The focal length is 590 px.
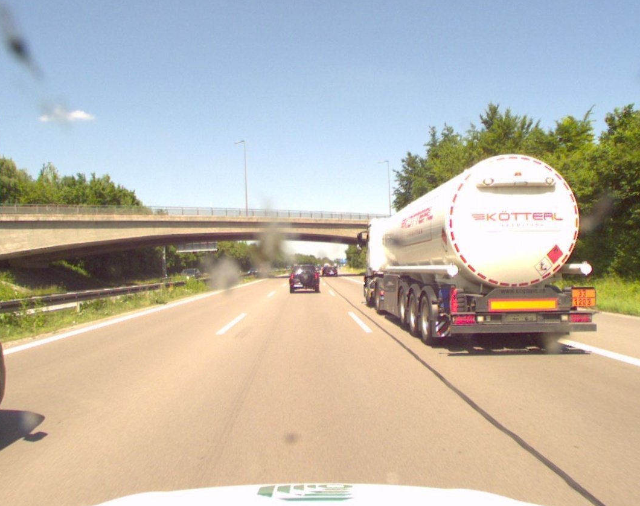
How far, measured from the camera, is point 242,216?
75.6m

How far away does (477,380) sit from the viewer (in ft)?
25.7

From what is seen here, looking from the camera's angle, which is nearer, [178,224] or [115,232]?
[115,232]

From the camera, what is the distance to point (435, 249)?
11.1m

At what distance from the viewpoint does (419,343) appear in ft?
38.4

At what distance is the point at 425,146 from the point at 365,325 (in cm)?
4970

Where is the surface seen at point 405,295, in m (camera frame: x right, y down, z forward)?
(1.95, 0.98, 13.67)

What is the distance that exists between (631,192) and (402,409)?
2494cm

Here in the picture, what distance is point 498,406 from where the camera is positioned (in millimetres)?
6342

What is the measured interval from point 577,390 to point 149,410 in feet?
16.6

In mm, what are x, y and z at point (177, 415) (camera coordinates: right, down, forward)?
(-1513, 1683, 6071)

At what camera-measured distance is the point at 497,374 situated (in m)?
8.31

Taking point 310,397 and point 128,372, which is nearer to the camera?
point 310,397

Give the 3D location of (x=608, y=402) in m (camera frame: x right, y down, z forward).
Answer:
(3.14, 1.62, 6.51)

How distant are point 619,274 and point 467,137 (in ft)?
81.4

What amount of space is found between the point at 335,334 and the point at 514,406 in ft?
23.3

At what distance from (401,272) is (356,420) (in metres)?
9.14

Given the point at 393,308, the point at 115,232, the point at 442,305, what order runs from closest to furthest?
the point at 442,305, the point at 393,308, the point at 115,232

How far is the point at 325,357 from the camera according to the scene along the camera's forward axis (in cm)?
992

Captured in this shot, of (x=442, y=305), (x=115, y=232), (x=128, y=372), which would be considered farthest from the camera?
(x=115, y=232)

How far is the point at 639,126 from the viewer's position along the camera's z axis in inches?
1085

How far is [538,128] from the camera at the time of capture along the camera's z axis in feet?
126

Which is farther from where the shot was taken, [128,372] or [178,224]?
[178,224]
